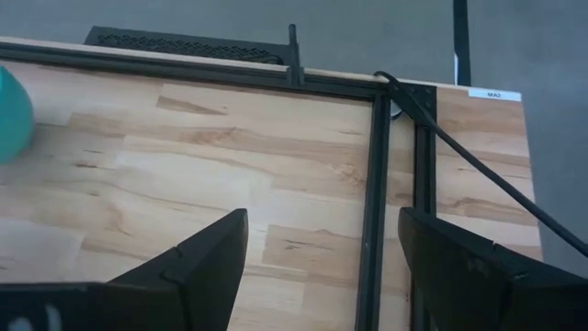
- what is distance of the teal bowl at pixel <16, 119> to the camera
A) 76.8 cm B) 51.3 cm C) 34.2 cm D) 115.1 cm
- C)
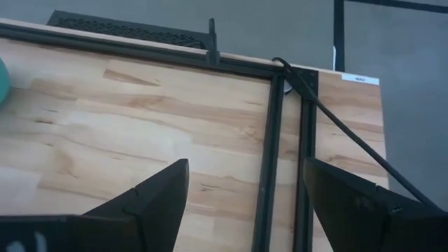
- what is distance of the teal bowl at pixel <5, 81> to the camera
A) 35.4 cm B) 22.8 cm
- A)
